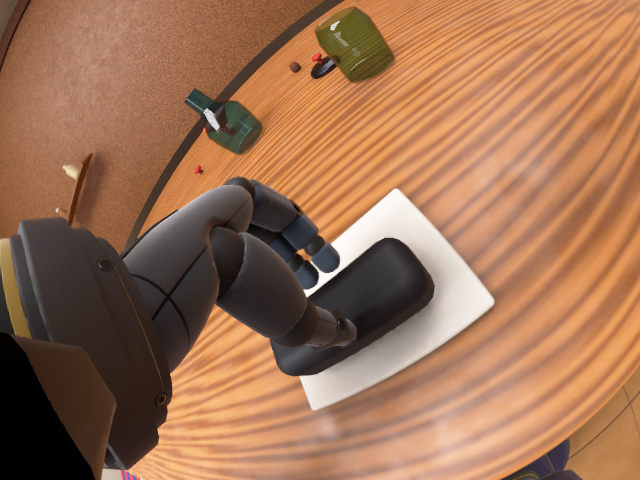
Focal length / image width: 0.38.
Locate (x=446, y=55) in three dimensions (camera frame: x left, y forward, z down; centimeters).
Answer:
(-18.9, 25.1, -27.6)

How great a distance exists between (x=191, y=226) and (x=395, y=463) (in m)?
0.213

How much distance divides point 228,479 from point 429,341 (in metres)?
0.337

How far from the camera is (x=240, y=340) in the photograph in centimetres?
28.6

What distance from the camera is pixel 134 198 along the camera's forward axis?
1438 millimetres

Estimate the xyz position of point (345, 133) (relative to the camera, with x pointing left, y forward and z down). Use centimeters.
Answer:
(-3.6, 31.5, -14.9)

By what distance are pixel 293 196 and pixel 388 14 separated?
23.41 inches

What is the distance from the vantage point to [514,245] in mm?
141

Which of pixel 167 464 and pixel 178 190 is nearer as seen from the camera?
pixel 167 464

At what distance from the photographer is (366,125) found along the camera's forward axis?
0.295 meters

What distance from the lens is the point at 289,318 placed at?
0.081 m

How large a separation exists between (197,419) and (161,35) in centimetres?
171.0

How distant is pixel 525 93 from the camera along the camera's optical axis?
16.1 cm

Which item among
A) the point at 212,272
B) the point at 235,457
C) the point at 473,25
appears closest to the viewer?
the point at 212,272

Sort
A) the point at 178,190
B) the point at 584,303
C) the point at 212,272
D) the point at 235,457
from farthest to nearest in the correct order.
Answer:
the point at 178,190, the point at 235,457, the point at 584,303, the point at 212,272

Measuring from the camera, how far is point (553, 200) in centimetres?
12.7

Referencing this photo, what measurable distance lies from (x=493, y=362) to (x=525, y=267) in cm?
7.2

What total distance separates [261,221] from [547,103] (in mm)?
300

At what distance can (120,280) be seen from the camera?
1.42 inches

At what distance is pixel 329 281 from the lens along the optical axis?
0.163 m

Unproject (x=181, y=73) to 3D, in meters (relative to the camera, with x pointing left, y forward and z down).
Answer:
(0.828, 1.035, -0.996)

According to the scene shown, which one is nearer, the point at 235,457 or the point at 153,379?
the point at 153,379
